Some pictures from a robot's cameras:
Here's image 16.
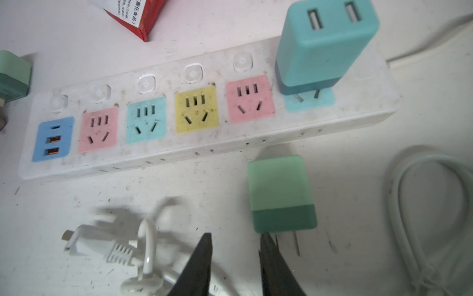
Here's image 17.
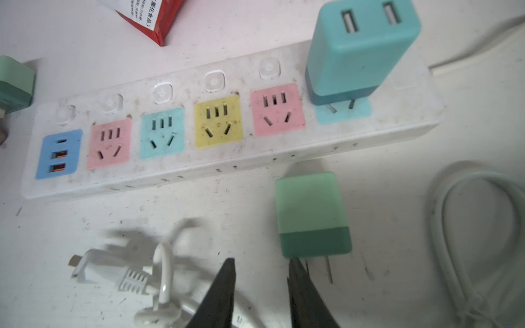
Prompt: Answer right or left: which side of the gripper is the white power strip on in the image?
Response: Right.

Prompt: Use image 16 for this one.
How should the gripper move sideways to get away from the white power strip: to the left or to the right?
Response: Left.

